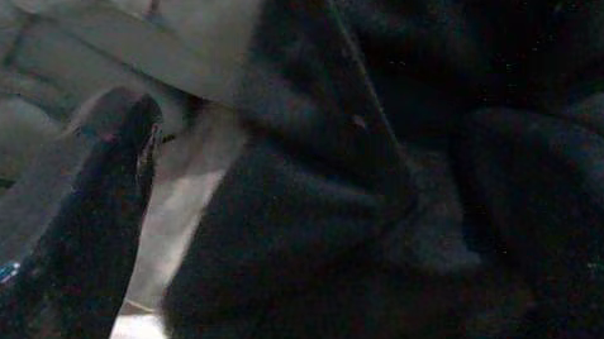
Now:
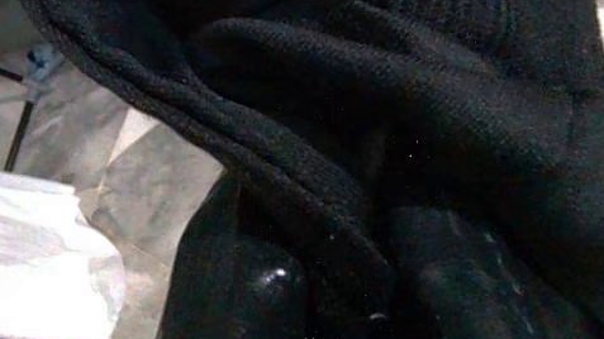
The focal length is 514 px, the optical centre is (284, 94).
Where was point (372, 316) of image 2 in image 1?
out of view
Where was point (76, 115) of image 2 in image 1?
[156, 227]
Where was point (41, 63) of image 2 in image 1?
hidden
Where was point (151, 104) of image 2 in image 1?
on the gripper
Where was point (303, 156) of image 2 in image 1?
on the gripper
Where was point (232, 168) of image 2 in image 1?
on the gripper
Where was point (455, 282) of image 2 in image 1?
on the gripper
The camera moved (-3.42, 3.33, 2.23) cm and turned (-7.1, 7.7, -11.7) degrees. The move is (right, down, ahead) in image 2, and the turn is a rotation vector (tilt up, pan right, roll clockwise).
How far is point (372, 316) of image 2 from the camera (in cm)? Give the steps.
In image 1: out of view, so can't triangulate
Depth by eye ~ 6.4 cm
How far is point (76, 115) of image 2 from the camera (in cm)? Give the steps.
In image 1: (156, 227)
Lens distortion: small
Without the rotation = (156, 227) rotated by (7.1, -7.7, 11.7) degrees = (65, 129)
Disparity in y = 129 - 115 = 14 px
Pixels from centre = 129 - 94 = 35 px
Depth = (focal length * move down - pixels from centre * move ahead) / disparity = (514 * 3.33 - 35 * 2.23) / 14 = (1711.62 - 78.05) / 14 = 1633.57 / 14 = 116.7 cm
